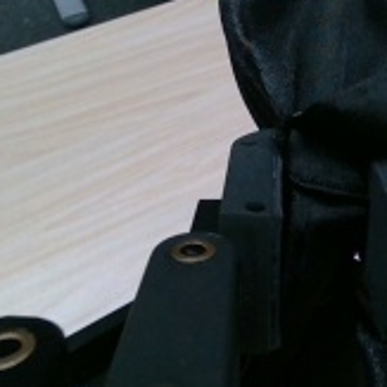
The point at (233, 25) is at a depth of 10.7 centimeters.
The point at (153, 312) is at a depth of 6.6 centimeters.
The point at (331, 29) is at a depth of 10.4 centimeters.
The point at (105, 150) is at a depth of 39.1 centimeters.
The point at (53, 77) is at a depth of 43.7 centimeters.
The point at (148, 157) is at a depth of 38.4 centimeters.
